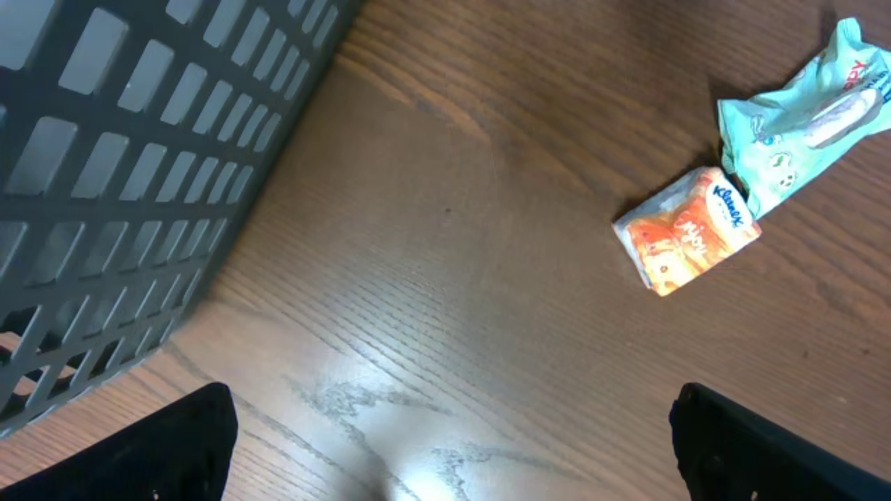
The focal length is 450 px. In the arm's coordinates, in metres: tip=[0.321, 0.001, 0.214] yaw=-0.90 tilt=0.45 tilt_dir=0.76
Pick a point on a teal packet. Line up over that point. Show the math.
Teal packet: at (790, 130)
Going straight down, the gripper lands at: (461, 297)
Offset right in the picture: about 0.196 m
Offset up in the picture: about 0.107 m
Picture right, in the arm's axes = (cos(yaw), sin(yaw)) = (cos(-0.90), sin(-0.90)) = (0.622, -0.783)
Picture up, in the arm's axes = (-sin(yaw), cos(yaw)) = (0.783, 0.622)
Move = offset right * picture right + offset up * picture up = 0.196 * (0.622, -0.783) + 0.107 * (0.783, 0.622) = (0.206, -0.087) m
Goal = tip + move = (0.321, 0.001) + (0.206, -0.087) = (0.527, -0.086) m
Distance to move = sqrt(0.206^2 + (-0.087)^2) = 0.224 m
Already lined up (within 0.02 m)? 0.224 >= 0.02, so no
